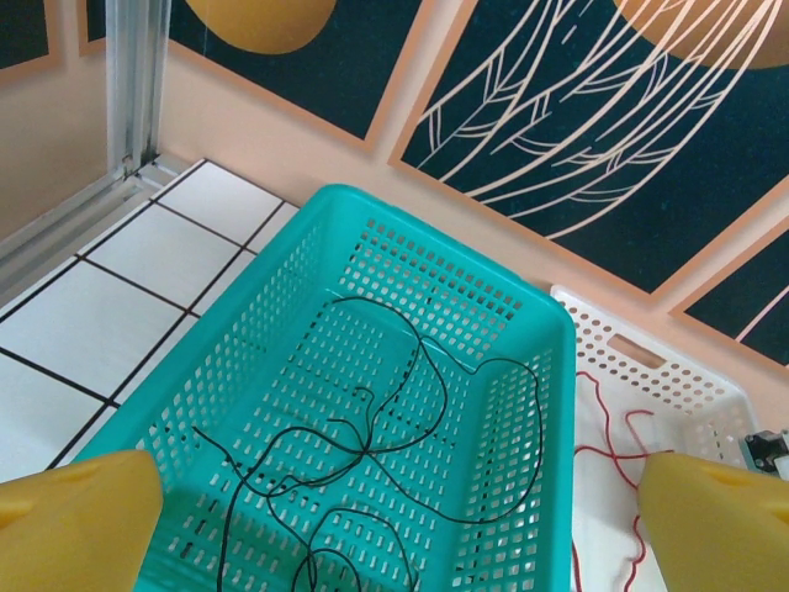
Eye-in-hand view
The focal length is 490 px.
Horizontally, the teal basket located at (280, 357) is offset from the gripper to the left.
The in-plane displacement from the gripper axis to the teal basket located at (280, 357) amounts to 0.099 m to the left and 0.159 m down.
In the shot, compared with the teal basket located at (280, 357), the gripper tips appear lower.
